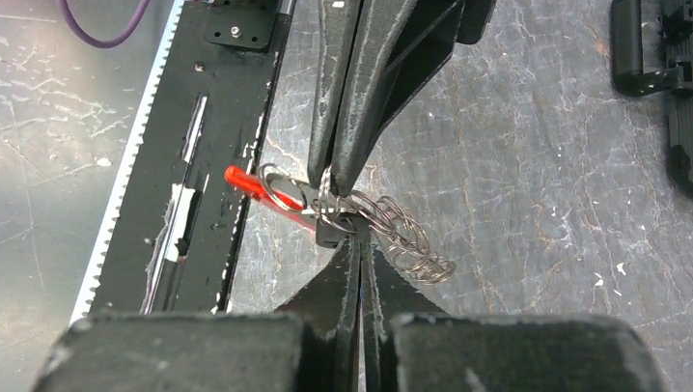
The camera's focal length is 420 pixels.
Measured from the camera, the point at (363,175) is 0.403 m away.
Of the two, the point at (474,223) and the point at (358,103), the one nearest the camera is the point at (358,103).
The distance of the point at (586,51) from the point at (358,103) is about 0.417 m.
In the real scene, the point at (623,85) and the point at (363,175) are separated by 0.274 m, point to point.
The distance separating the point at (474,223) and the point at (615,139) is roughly 0.169 m.
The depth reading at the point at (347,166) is 0.123 m.
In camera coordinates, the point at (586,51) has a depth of 0.425 m.
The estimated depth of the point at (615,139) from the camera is 0.399 m.
